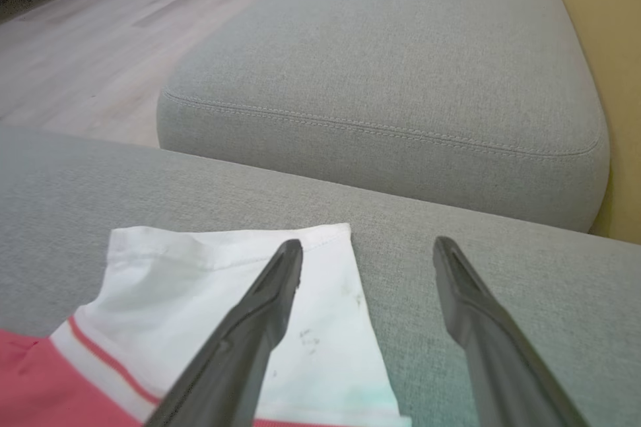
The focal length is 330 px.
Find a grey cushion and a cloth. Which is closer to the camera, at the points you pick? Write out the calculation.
Grey cushion: pixel (395, 81), depth ≈ 35.0 cm
Cloth: pixel (107, 365), depth ≈ 13.1 cm
Comparison: 13.1 < 35.0
Closer to the camera: cloth
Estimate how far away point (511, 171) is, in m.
0.32
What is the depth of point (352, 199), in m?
0.23
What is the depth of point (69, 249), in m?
0.19
